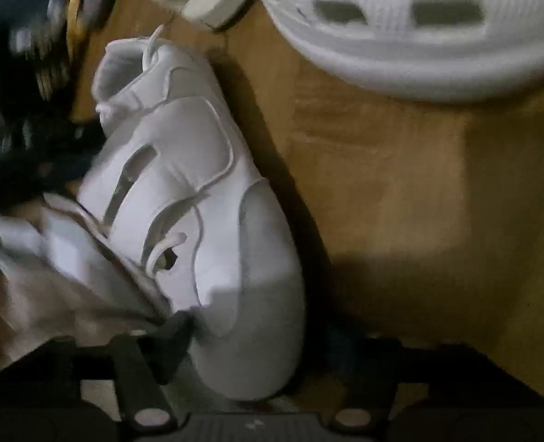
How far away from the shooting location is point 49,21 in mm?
557

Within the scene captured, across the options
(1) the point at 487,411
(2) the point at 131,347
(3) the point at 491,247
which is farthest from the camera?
(3) the point at 491,247

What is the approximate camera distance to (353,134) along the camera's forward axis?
161 millimetres

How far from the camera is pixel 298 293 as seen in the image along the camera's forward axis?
0.483 ft

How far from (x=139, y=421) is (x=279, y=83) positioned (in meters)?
0.193

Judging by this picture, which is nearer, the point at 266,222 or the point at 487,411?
the point at 487,411

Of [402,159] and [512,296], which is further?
[402,159]

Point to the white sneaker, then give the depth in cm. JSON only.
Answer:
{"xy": [196, 214], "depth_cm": 15.6}

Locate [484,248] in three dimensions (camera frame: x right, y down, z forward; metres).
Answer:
(0.082, 0.010, 0.114)

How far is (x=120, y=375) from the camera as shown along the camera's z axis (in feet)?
0.221

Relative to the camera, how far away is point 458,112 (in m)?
0.124

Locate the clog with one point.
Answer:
(426, 21)

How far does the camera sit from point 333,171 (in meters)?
0.167

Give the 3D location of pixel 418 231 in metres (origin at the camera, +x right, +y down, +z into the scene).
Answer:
(0.061, 0.004, 0.135)

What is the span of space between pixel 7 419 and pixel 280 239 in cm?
12.7

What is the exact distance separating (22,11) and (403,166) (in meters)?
0.913

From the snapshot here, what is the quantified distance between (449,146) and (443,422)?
11.0 cm

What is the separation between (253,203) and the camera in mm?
156

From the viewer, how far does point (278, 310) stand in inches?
5.66
